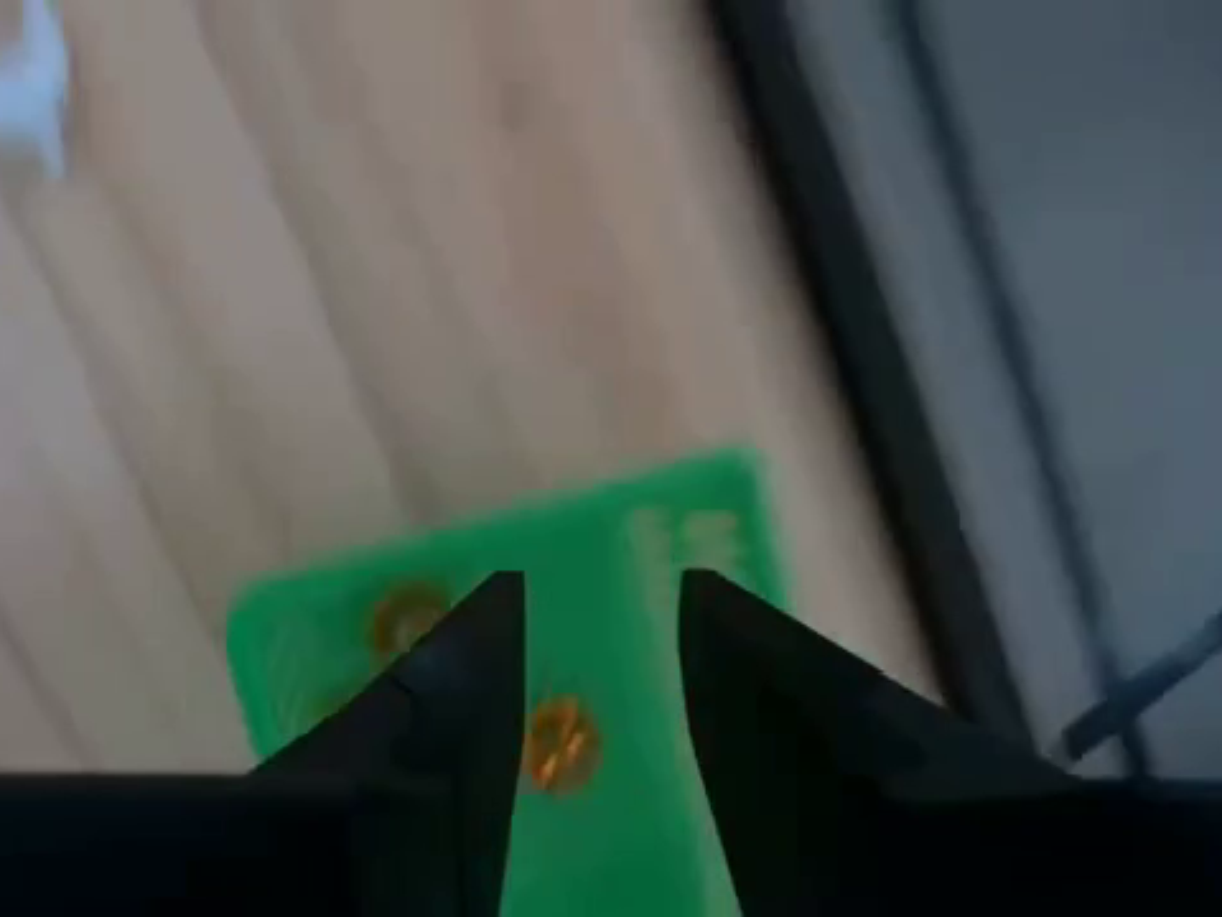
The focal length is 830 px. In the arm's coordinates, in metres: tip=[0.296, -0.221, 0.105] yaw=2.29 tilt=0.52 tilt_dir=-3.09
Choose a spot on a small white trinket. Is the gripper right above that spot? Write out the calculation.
Small white trinket: pixel (11, 80)
Where the gripper would land: (423, 552)
Error right in the picture ≈ -0.093 m
Error up in the picture ≈ 0.104 m
Picture right, in the arm's axes = (cos(yaw), sin(yaw)) = (cos(2.29), sin(2.29)) = (-0.659, 0.752)
Picture up, in the arm's axes = (-sin(yaw), cos(yaw)) = (-0.752, -0.659)
Move = error right * picture right + error up * picture up = -0.093 * (-0.659, 0.752) + 0.104 * (-0.752, -0.659) = (-0.017, -0.138) m
Target = tip + move = (0.296, -0.221) + (-0.017, -0.138) = (0.279, -0.359) m
Distance to move = sqrt((-0.017)^2 + (-0.138)^2) = 0.139 m
Lined up (within 0.02 m)? 0.139 >= 0.02, so no
